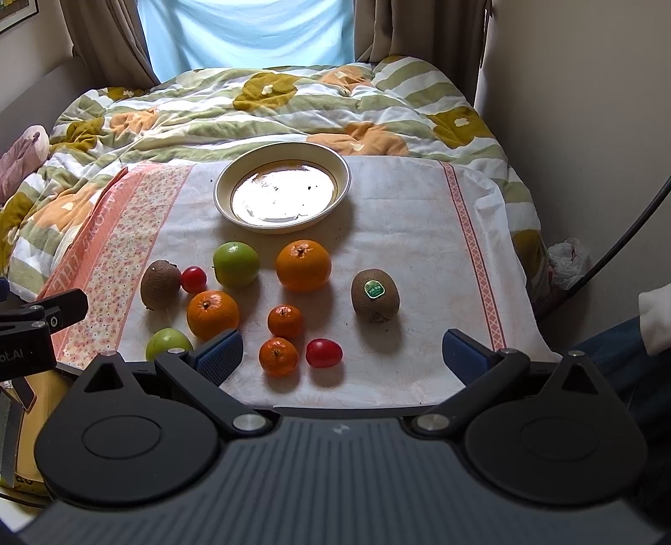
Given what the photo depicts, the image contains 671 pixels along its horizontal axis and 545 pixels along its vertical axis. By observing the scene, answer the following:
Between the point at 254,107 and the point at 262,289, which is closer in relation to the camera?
the point at 262,289

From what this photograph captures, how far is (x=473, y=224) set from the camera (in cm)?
42.8

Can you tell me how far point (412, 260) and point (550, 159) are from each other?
2.700ft

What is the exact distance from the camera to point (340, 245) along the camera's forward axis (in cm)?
40.7

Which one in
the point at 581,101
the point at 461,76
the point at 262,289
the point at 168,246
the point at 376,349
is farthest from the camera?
the point at 461,76

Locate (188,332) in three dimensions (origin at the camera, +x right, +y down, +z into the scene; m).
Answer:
(-0.177, 0.088, 0.329)

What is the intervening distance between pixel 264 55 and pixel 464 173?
4.700 ft

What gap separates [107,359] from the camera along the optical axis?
7.2 centimetres

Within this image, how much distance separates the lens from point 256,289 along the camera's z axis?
36.6cm

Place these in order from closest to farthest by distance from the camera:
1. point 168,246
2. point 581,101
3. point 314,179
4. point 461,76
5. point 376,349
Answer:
point 376,349 → point 168,246 → point 314,179 → point 581,101 → point 461,76

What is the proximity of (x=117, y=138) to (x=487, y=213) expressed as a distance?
1.279 meters

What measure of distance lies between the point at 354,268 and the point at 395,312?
0.088m

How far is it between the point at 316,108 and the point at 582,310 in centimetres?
102.4

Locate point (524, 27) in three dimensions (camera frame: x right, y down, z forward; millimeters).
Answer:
(698, -873, 779)

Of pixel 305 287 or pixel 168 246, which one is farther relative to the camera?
pixel 168 246

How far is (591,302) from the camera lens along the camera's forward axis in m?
0.651

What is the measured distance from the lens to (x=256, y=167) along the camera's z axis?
1.628 ft

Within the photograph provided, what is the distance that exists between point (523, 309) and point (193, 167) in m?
0.570

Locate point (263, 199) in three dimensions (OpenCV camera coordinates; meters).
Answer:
(-0.112, -0.086, 0.452)

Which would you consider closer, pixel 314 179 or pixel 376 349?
pixel 376 349

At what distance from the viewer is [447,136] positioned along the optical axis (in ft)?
2.891

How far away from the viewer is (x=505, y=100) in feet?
3.474

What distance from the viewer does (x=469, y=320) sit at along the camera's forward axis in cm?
33.8
